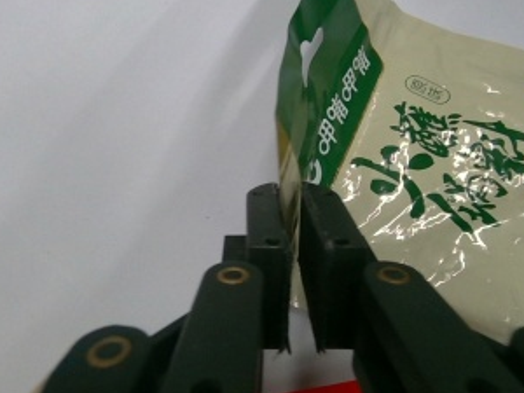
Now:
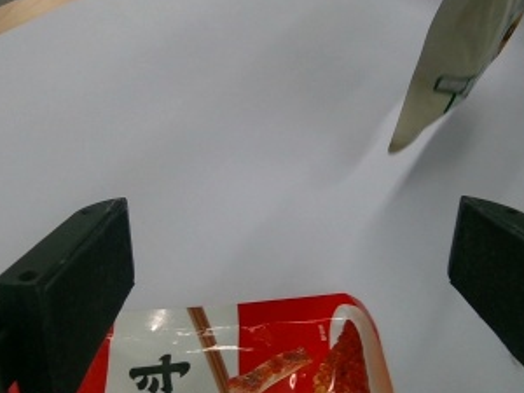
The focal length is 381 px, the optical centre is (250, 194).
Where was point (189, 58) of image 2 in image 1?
out of view
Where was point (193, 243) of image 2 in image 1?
[139, 281]
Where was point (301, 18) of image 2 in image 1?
out of view
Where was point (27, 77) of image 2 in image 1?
out of view
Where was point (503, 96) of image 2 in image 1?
out of view
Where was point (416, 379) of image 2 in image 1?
out of view
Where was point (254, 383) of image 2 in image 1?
out of view
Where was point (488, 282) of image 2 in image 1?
on the gripper
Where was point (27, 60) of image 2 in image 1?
out of view
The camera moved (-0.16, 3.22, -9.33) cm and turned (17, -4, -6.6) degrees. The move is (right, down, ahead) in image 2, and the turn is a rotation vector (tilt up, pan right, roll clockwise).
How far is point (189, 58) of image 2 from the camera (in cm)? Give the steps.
Same point in image 1: out of view, so can't triangulate
Estimated depth ≈ 30.2 cm
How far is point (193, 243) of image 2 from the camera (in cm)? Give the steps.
Same point in image 1: (139, 281)
Lens distortion: small
Corrected for the turn = (139, 281) rotated by (-17, 4, 6.6) degrees = (139, 395)
Disparity in y = 395 − 243 = 152 px
Pixels from centre = 395 − 194 = 201 px
Depth = (focal length × move down − pixels from centre × move ahead) / disparity = (381 × 3.22 − 201 × (-9.33)) / 152 = (1226.82 − (-1875.33)) / 152 = 3102.15 / 152 = 20.4 cm
